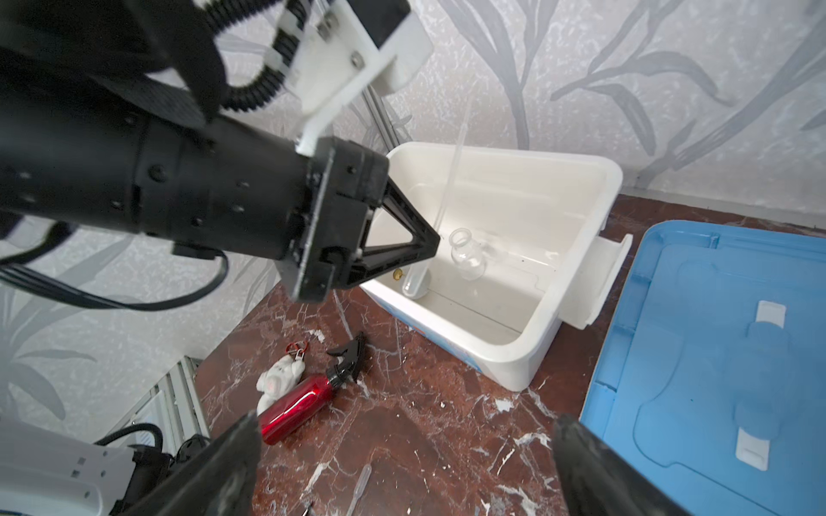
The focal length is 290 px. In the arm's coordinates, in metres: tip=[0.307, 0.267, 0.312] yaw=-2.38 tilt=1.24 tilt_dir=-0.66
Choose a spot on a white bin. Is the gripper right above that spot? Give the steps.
White bin: pixel (531, 201)
Spot straight below the gripper: (512, 507)
Gap right in the image ≈ 0.111 m
Gap up in the image ≈ 0.286 m
Image right, in the arm's axes = (cos(yaw), sin(yaw)) = (cos(-2.38), sin(-2.38)) = (-0.724, -0.690)
Image up, in the arm's axes = (-sin(yaw), cos(yaw)) = (0.690, -0.724)
Move = gap right × image right + gap up × image up = 0.111 × (-0.724, -0.690) + 0.286 × (0.690, -0.724) = (0.117, -0.284) m
Goal = tip + move = (0.307, 0.267) + (0.117, -0.284) = (0.424, -0.017) m
Length of the move = √(0.117² + (-0.284)²) = 0.307 m
Lined up (within 0.02 m)? 0.307 ≥ 0.02, so no
